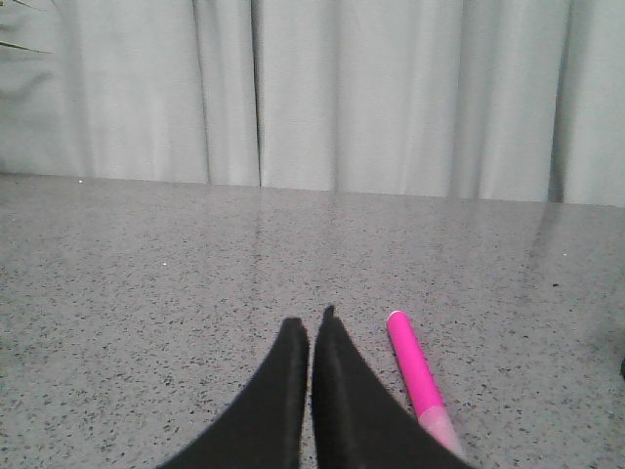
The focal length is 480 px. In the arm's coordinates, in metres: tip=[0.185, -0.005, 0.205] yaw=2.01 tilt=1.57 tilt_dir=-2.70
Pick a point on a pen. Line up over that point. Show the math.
Pen: pixel (417, 370)
Going straight down, the gripper lands: below the picture
Error right in the picture ≈ 0.065 m
Error up in the picture ≈ 0.123 m
Picture right, in the arm's axes = (cos(yaw), sin(yaw)) = (cos(2.01), sin(2.01)) = (-0.425, 0.905)
Picture up, in the arm's axes = (-sin(yaw), cos(yaw)) = (-0.905, -0.425)
Move = error right · picture right + error up · picture up = 0.065 · (-0.425, 0.905) + 0.123 · (-0.905, -0.425) = (-0.139, 0.007) m
New position = tip + move = (0.185, -0.005) + (-0.139, 0.007) = (0.046, 0.002) m
Distance to move = √((-0.139)² + 0.007²) = 0.139 m
Lined up to begin with (within 0.02 m)? 0.139 ≥ 0.02, so no
